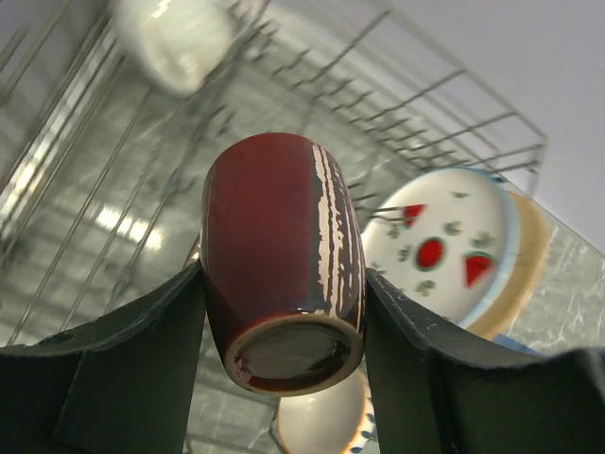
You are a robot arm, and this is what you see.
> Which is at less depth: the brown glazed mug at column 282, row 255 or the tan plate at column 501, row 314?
The brown glazed mug
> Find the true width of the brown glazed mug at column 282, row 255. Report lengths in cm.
5.3cm
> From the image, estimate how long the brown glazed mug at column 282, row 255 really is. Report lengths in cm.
9.5cm
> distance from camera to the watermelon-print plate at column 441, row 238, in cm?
39.6cm
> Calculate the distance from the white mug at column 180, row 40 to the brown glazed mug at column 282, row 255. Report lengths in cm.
28.6cm
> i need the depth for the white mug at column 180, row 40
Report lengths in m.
0.317m
